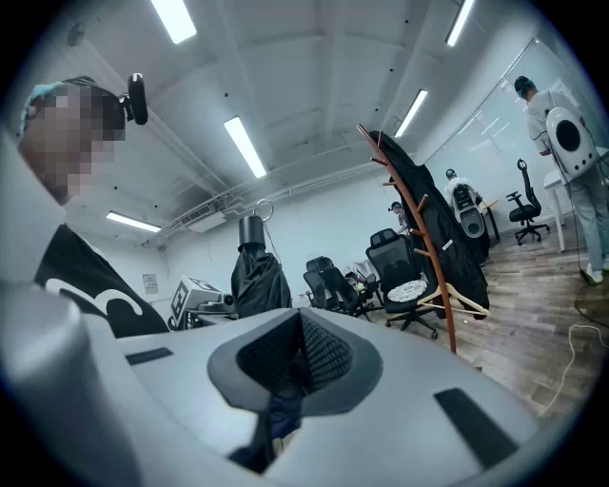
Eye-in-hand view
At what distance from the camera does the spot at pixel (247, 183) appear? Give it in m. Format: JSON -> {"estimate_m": 2.910}
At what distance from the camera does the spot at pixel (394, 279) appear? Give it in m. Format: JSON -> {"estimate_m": 1.548}
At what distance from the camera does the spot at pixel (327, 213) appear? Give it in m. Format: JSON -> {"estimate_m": 3.550}
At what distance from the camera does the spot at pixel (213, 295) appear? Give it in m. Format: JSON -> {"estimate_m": 0.203}
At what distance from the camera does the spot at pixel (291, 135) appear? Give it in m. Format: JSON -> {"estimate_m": 2.835}
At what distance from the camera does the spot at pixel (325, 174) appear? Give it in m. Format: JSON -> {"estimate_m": 3.379}
